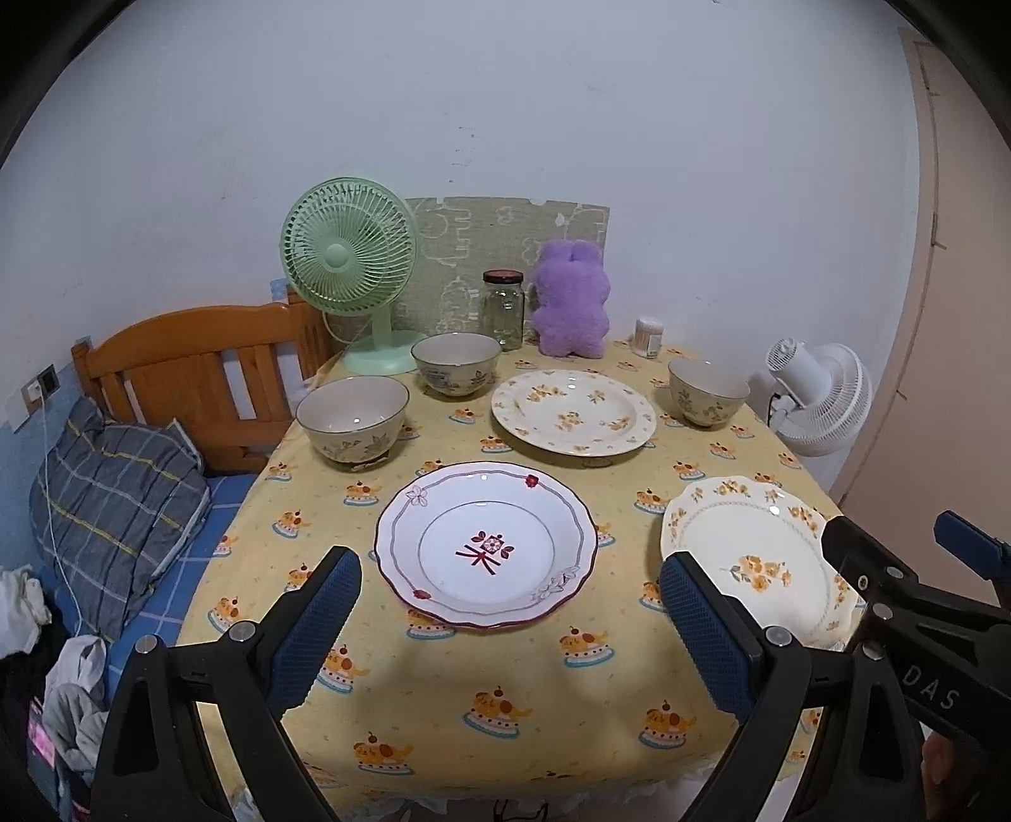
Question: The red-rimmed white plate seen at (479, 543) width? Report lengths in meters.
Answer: Approx. 0.174 meters

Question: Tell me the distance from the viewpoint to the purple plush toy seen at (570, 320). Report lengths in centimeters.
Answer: Approx. 64.7 centimeters

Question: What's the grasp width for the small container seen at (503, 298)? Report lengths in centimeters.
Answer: Approx. 7.5 centimeters

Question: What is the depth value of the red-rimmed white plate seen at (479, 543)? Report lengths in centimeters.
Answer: Approx. 32.6 centimeters

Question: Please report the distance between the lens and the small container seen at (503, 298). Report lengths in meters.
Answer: Approx. 0.638 meters

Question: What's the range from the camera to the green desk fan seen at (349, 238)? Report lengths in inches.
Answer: Approx. 17.3 inches

